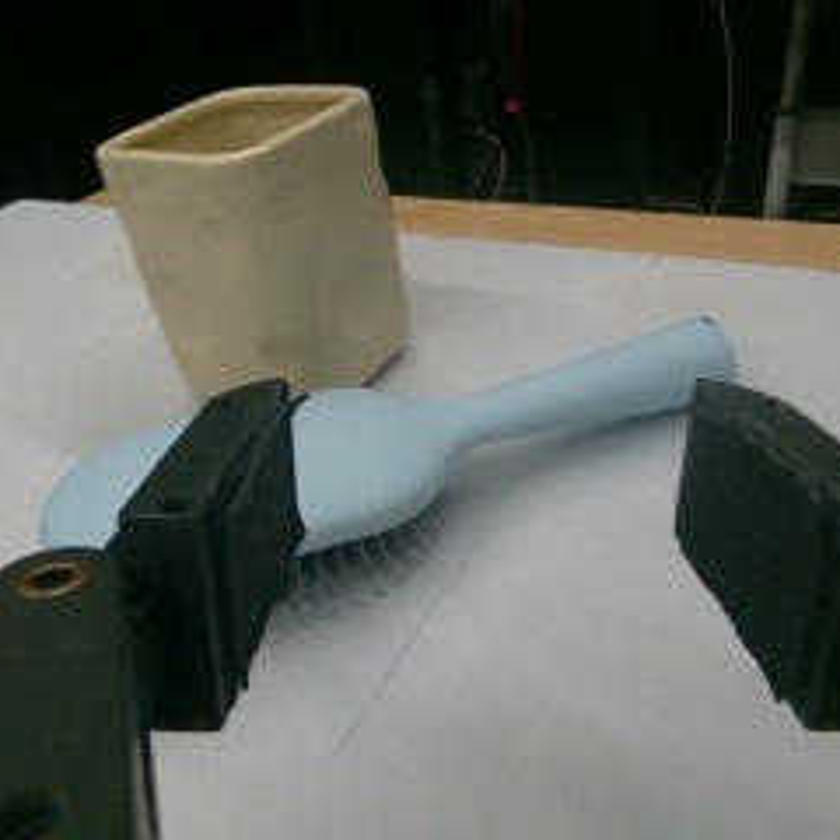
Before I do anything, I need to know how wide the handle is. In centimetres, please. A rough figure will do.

2

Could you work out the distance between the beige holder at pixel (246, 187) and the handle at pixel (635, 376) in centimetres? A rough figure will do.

14

